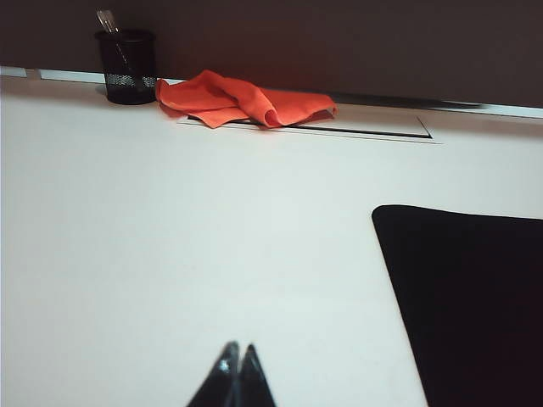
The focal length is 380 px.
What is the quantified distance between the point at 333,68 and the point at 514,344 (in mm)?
522

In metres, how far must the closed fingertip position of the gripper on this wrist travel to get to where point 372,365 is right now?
0.186

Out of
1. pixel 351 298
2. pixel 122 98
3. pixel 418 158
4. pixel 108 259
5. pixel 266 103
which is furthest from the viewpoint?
pixel 122 98

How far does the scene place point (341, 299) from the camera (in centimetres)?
30.0

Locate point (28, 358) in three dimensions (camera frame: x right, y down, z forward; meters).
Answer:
(-0.158, 0.097, 0.243)

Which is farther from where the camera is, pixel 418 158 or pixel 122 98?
pixel 122 98

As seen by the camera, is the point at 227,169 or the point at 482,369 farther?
the point at 227,169

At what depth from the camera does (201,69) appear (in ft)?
2.238

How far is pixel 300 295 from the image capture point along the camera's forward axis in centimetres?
30.2

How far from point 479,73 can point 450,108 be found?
0.080 metres

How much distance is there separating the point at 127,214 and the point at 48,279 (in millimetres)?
96

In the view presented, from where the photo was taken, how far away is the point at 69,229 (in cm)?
35.4

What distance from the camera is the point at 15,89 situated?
66.6 cm

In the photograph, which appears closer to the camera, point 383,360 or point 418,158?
point 383,360

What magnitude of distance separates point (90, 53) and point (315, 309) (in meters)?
0.634

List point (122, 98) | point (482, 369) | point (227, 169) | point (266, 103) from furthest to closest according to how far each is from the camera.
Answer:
1. point (122, 98)
2. point (266, 103)
3. point (227, 169)
4. point (482, 369)

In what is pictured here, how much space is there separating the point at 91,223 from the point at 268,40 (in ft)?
1.430

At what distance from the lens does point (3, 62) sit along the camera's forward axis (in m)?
0.700

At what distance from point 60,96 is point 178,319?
54.2 cm

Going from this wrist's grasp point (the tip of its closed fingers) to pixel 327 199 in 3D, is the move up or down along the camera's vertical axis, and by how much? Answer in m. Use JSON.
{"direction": "up", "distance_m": 0.043}

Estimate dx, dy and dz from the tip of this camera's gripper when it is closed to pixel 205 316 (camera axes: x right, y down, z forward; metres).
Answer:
(-0.043, 0.043, 0.183)

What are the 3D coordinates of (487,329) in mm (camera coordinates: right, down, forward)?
(151, 90, 280)

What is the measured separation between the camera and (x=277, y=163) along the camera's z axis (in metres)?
0.489

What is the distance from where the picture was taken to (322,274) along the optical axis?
0.323 m

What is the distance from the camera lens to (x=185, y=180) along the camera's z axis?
0.440 metres

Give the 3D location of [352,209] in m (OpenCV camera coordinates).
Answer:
(0.079, 0.005, 0.410)

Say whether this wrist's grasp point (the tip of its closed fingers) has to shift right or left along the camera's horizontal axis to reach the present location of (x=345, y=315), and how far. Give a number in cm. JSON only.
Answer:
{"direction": "right", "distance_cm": 5.9}
